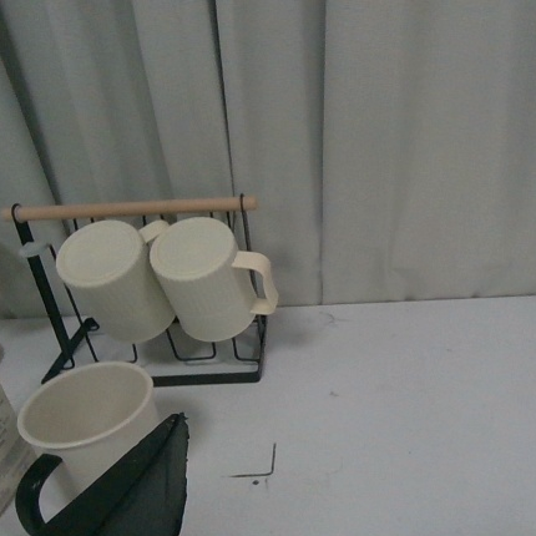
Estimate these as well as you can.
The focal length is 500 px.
TCP lateral offset to the cup: left 21 centimetres
the cup approach depth from the fingertips: 23 centimetres
Wrist-cam up/down from the gripper axis toward the cup: down
